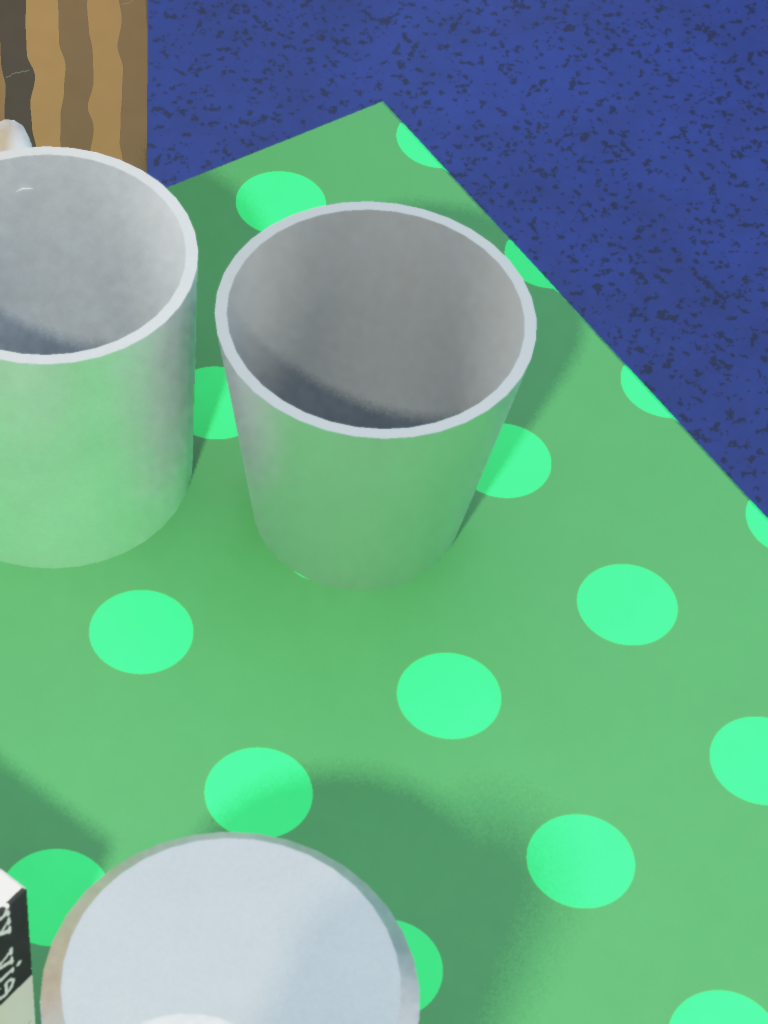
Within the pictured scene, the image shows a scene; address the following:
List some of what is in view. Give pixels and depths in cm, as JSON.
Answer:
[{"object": "cup", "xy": [369, 359], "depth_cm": 73.3}]

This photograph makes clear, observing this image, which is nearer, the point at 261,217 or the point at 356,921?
the point at 356,921

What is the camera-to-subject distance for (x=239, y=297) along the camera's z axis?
687 mm

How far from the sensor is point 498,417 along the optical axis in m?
0.67

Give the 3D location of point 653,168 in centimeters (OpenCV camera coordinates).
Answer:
(21.3, -27.1, 210.3)

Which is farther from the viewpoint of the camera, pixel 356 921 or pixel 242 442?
pixel 242 442

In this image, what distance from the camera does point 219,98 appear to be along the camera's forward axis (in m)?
2.12

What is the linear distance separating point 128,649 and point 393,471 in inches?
3.58

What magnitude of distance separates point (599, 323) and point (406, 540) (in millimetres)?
1313

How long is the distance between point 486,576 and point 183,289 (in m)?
0.12

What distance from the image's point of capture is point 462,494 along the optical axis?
69.6 centimetres

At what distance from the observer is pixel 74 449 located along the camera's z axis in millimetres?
678

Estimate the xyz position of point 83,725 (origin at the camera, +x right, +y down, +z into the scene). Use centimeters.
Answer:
(-7.7, 5.5, 68.4)

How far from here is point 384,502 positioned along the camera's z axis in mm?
678

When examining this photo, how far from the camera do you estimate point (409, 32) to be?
2.18m

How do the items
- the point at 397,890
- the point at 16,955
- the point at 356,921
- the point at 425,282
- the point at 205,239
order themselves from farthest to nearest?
the point at 205,239, the point at 425,282, the point at 397,890, the point at 16,955, the point at 356,921

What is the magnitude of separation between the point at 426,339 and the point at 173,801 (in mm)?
145

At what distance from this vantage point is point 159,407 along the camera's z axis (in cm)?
68.6
